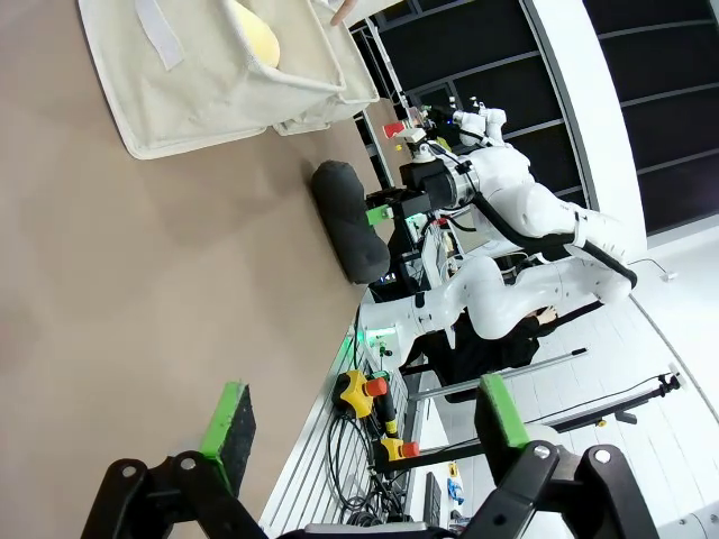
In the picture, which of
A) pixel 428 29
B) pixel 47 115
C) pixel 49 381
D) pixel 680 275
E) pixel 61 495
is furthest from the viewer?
pixel 428 29

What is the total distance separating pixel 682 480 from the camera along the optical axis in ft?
5.26

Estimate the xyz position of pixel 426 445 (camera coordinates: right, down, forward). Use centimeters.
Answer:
(21.2, 53.1, 118.9)

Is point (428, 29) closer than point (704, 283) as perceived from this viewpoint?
No

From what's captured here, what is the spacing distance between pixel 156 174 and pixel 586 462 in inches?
14.09

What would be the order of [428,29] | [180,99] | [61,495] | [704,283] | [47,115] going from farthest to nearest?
[428,29], [704,283], [180,99], [47,115], [61,495]

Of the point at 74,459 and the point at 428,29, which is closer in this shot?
the point at 74,459

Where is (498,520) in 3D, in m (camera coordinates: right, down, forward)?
(0.032, 0.057, 0.078)

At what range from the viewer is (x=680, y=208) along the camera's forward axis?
3.77 meters

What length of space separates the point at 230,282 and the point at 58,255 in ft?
0.61

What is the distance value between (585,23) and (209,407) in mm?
4968

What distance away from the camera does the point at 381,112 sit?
7.715 ft

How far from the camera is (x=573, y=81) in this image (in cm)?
368.7

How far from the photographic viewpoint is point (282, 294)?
0.47 m

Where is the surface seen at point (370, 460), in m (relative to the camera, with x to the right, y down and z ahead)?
(0.027, 0.435, 0.889)

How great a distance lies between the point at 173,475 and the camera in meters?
0.09

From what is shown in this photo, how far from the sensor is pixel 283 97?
352mm

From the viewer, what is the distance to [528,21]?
12.115 feet

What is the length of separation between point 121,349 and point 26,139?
0.16 meters

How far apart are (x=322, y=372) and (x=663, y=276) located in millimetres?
4368

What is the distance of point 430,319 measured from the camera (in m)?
1.03

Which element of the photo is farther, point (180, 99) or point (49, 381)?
point (180, 99)

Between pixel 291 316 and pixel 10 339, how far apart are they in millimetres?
331
